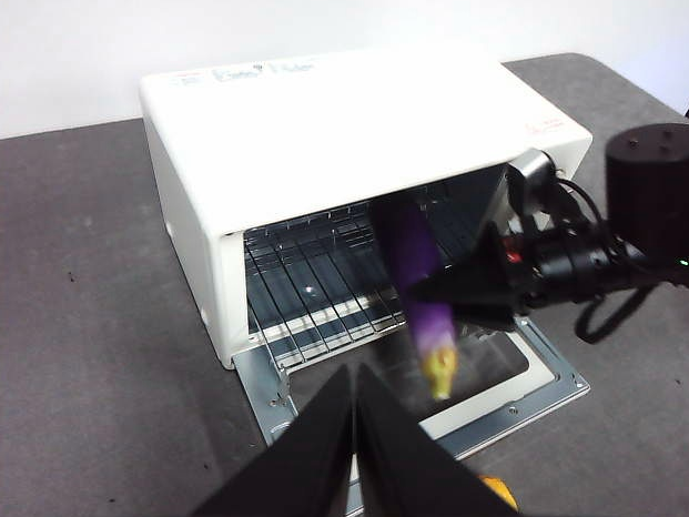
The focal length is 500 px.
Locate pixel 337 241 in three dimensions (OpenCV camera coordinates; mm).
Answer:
(-8, -20, 576)

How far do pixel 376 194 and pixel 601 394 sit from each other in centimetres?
33.6

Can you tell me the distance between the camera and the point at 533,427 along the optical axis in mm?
481

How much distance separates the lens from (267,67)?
473 millimetres

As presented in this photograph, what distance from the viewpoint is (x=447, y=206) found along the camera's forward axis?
0.597 m

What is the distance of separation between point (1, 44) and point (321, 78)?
416mm

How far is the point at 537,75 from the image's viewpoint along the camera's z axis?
984 millimetres

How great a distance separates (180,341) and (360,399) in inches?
17.24

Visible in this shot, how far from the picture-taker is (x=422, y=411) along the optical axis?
0.481m

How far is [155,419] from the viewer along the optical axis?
1.475ft

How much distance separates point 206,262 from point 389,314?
223mm

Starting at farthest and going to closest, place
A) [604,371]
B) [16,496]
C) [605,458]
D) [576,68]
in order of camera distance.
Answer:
[576,68] → [604,371] → [605,458] → [16,496]

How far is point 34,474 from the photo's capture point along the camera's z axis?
0.409 meters

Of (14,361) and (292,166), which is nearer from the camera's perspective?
(292,166)

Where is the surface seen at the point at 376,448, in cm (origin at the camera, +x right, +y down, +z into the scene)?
(0.6, 3.3, 8.7)

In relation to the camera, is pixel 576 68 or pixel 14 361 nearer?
pixel 14 361

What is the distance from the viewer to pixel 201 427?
17.71 inches

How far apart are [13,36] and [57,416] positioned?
45.5cm

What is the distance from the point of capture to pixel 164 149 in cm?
39.5

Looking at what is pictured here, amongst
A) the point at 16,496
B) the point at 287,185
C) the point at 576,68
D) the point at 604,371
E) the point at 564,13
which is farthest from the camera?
the point at 576,68

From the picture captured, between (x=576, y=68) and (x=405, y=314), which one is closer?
(x=405, y=314)

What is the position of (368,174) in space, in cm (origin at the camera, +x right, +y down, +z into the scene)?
(1.9, -6.4, 38.1)
